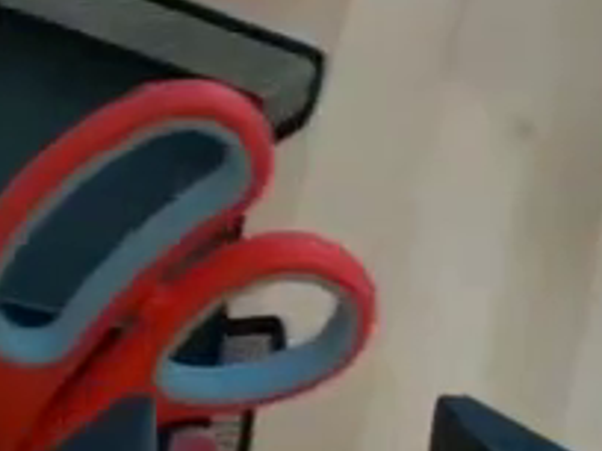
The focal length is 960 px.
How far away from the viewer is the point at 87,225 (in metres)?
0.296

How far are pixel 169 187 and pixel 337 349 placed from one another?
0.138 metres

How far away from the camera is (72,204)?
0.295m

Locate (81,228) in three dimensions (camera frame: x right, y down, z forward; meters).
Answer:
(-0.069, 0.001, 0.294)

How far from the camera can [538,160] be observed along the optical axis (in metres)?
0.413

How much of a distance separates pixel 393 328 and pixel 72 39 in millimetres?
156

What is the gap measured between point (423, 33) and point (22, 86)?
170 millimetres

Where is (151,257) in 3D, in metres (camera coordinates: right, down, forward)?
(-0.028, 0.006, 0.177)

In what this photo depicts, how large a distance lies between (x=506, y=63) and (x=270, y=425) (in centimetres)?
18.7

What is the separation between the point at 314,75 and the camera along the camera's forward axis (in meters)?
0.299

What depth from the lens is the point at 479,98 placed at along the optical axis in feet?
1.316

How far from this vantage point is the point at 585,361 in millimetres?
408

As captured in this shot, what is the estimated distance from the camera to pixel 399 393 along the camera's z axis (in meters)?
0.356

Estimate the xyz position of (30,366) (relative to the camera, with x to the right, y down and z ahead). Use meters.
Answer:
(-0.053, 0.028, 0.181)

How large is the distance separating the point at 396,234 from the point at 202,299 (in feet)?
0.643

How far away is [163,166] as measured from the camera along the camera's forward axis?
316 mm

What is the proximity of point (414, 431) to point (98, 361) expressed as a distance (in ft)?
0.640

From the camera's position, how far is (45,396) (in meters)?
0.185
